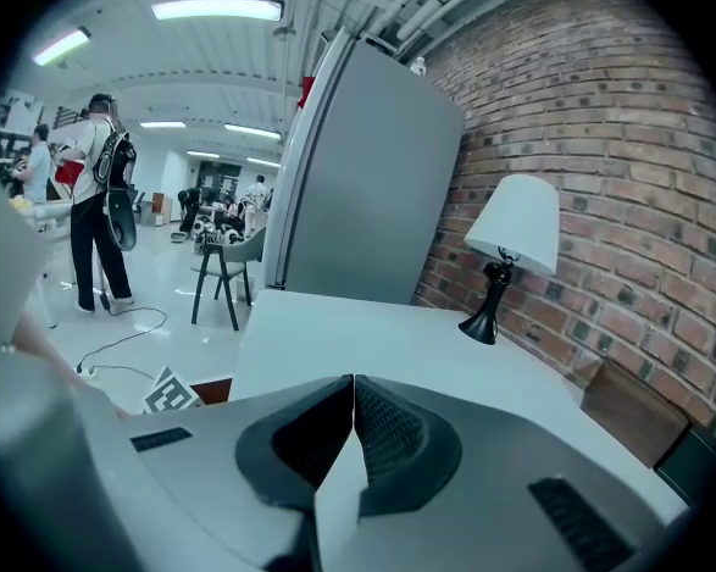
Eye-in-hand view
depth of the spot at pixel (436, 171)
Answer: 54.9 centimetres.
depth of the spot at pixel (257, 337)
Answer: 20.3 centimetres.
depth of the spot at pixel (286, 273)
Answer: 49.9 centimetres.
